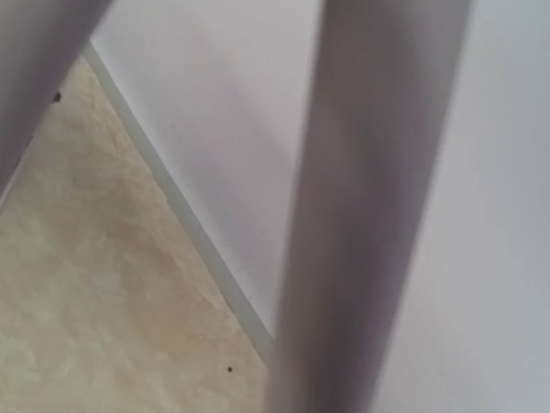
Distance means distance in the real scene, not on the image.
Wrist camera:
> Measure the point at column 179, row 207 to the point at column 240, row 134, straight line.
Roughly 7.0 cm.
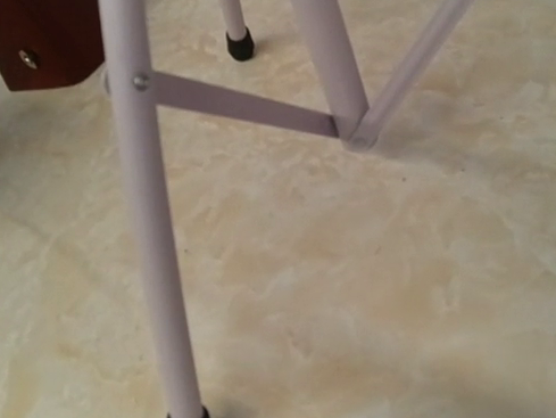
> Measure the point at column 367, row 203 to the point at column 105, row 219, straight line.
Roughly 16.7 cm.
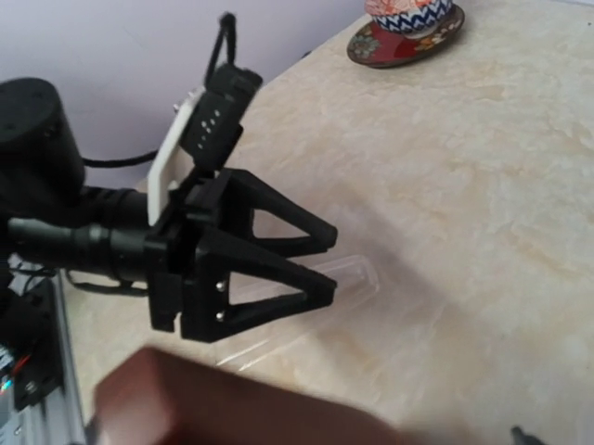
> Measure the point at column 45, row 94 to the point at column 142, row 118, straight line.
Roughly 46.9 cm.
